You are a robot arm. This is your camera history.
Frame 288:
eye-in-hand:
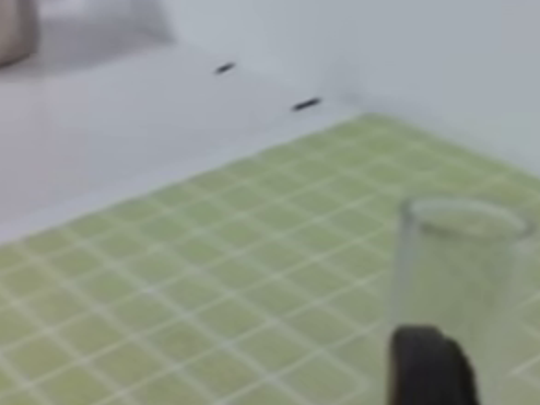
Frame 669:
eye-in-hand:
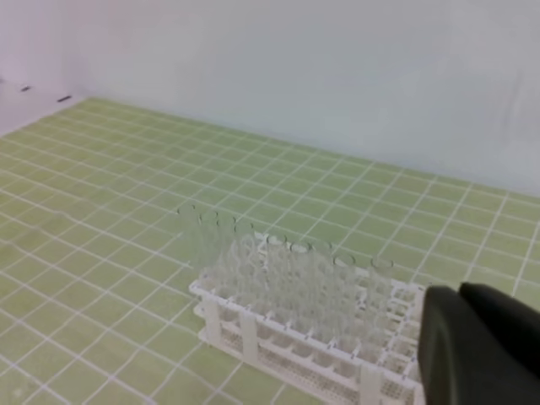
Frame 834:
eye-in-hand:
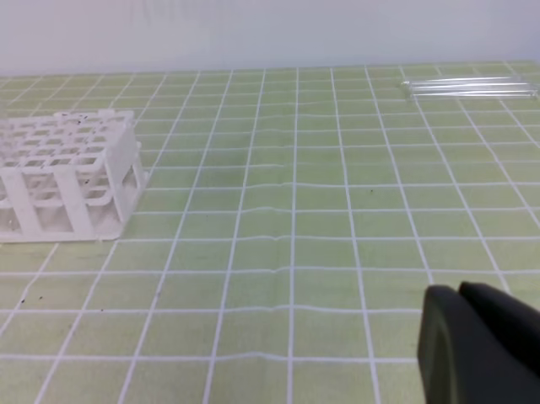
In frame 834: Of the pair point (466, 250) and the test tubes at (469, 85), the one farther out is the test tubes at (469, 85).
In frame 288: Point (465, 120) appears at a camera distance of 37.8 inches.
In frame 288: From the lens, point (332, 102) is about 42.2 inches away.
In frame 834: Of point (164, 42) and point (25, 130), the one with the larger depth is point (164, 42).
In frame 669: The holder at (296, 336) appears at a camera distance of 16.7 inches.
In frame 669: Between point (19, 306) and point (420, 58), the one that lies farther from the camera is point (420, 58).
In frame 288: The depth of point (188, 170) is 37.1 inches.
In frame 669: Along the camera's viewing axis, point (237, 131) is 35.5 inches out.
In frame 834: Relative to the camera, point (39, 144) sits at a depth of 16.3 inches.
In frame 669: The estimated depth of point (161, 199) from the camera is 28.6 inches.
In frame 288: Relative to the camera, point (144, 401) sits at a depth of 25.7 inches.
